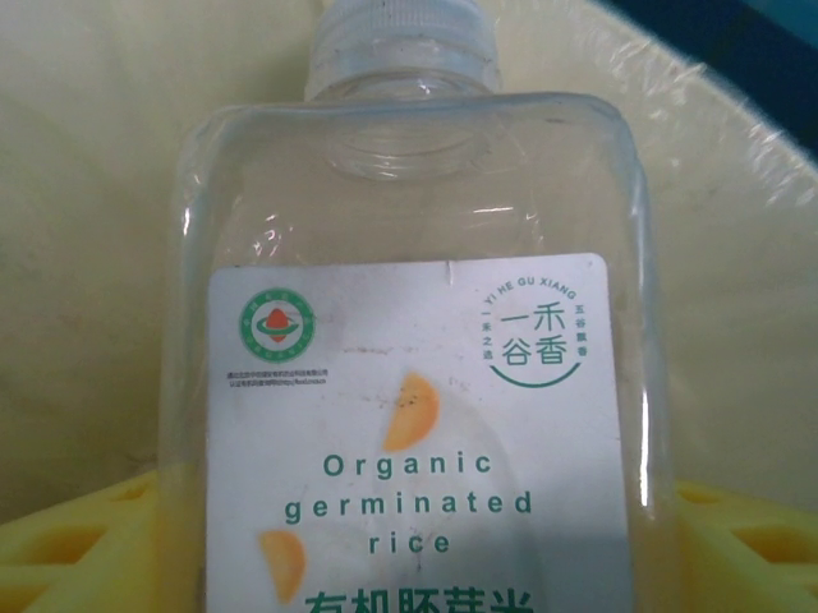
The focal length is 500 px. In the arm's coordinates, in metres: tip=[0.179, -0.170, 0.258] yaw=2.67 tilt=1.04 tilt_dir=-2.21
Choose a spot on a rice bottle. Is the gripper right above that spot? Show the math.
Rice bottle: at (409, 385)
Spot straight below the gripper: (418, 497)
Error right in the image ≈ -0.009 m
Error up in the image ≈ 0.008 m
Image right, in the arm's axes = (cos(yaw), sin(yaw)) = (cos(2.67), sin(2.67)) = (-0.891, 0.454)
Image up, in the arm's axes = (-sin(yaw), cos(yaw)) = (-0.454, -0.891)
Move = error right × image right + error up × image up = -0.009 × (-0.891, 0.454) + 0.008 × (-0.454, -0.891) = (0.004, -0.011) m
Target = tip + move = (0.179, -0.170) + (0.004, -0.011) = (0.183, -0.181) m
Distance to move = √(0.004² + (-0.011)²) = 0.012 m
Lined up (within 0.02 m)? 0.012 < 0.02, so yes
